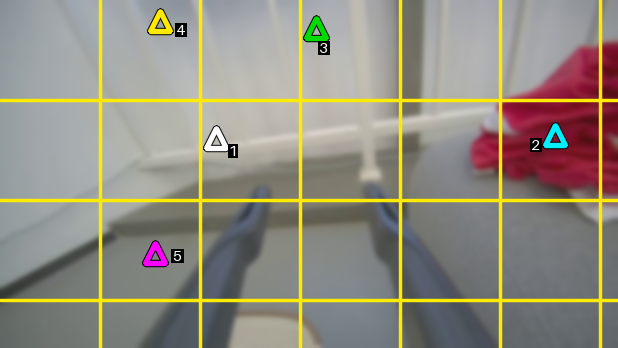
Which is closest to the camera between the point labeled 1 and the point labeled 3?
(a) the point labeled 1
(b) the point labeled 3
b

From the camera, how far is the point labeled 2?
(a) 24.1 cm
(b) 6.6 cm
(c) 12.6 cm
a

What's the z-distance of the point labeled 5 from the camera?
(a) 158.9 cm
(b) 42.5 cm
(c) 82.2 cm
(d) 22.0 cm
c

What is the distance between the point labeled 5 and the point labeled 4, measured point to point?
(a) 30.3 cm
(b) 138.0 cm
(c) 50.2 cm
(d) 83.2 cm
d

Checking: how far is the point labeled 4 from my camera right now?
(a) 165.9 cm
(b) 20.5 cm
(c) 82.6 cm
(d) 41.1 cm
c

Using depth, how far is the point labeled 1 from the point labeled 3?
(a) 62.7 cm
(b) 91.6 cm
a

